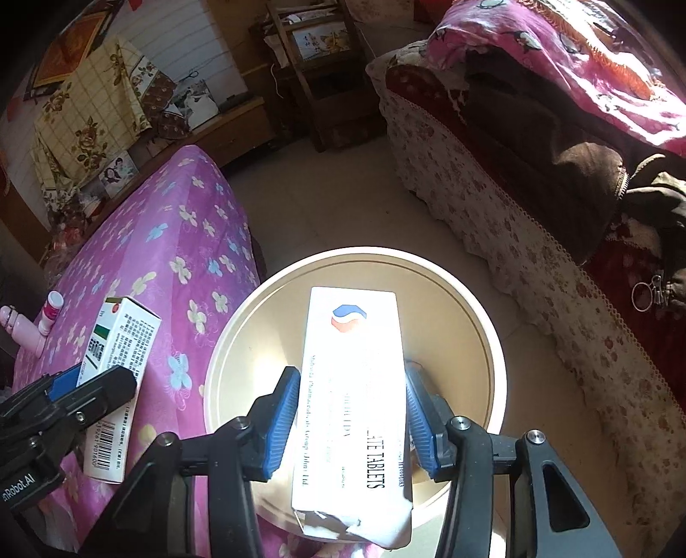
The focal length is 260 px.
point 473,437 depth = 6.7 centimetres
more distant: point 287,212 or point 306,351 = point 287,212
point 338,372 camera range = 10.7 centimetres
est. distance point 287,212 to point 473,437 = 102.0 centimetres
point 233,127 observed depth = 103.9 centimetres
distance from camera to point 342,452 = 8.6 centimetres
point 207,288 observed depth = 31.3 centimetres
